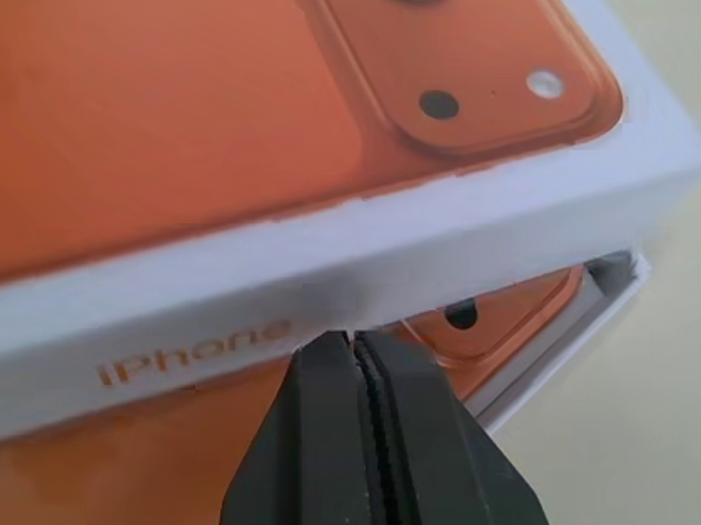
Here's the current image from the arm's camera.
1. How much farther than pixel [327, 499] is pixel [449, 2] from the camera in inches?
About 2.6 in.
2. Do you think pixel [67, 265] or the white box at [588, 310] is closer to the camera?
Pixel [67, 265].
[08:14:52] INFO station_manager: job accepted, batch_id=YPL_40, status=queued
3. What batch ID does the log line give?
The batch ID in the log line is YPL_40.
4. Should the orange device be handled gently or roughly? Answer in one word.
Gently
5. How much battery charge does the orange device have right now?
Can't tell from the photo.
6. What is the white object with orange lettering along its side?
It is the lid of an iPhone box.
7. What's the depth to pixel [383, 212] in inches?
About 3.8 in.
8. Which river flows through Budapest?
The Danube
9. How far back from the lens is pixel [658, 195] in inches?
About 4.8 in.
